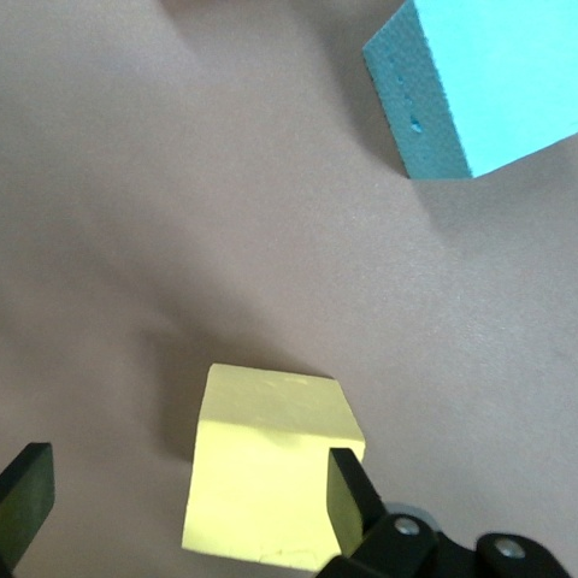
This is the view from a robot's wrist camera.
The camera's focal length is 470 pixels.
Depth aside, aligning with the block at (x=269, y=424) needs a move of 1 inch to the right and 1 inch up.
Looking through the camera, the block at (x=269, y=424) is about 7 inches away.
